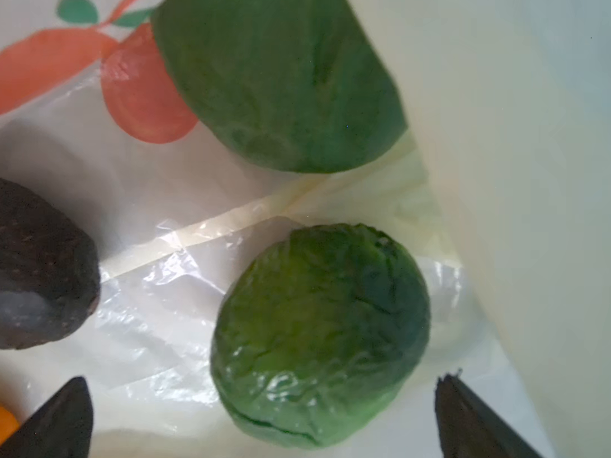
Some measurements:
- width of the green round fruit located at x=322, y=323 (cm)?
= 5.8
